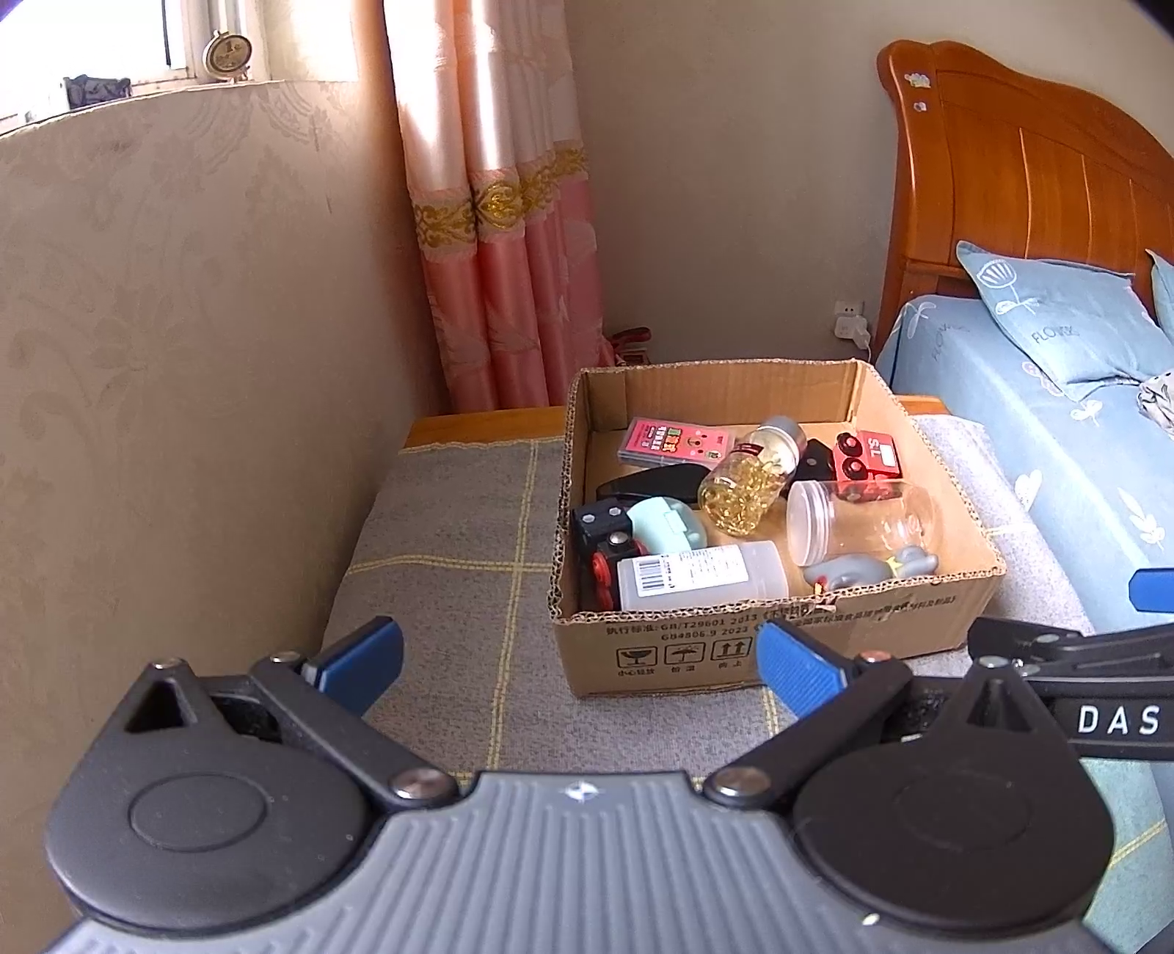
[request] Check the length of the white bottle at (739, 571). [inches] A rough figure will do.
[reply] Roughly 3 inches at its longest.
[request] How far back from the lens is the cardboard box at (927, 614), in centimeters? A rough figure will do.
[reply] Roughly 25 centimeters from the viewpoint.
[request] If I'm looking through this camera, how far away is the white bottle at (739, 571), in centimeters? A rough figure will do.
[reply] 26 centimeters from the camera.
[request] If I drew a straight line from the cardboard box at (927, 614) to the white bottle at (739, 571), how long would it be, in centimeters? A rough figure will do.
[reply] About 11 centimeters.
